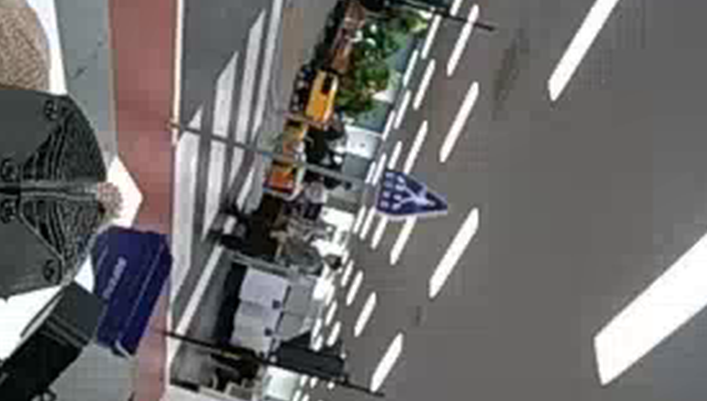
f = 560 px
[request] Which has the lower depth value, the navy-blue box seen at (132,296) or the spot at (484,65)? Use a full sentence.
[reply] Between the navy-blue box seen at (132,296) and the spot at (484,65), the one that comes first in depth is the navy-blue box seen at (132,296).
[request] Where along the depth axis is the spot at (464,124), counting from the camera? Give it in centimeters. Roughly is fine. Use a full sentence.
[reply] The estimated depth of the spot at (464,124) from the camera is 729 cm.
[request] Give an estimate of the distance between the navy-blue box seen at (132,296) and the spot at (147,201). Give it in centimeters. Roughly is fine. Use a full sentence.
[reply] In the real scene, the navy-blue box seen at (132,296) and the spot at (147,201) are separated by 170 cm, point to point.
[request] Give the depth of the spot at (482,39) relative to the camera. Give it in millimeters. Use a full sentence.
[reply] In this image, the depth of the spot at (482,39) is roughly 7775 mm.
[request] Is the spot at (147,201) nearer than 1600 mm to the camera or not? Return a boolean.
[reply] false
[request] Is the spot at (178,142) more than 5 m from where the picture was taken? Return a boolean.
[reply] false
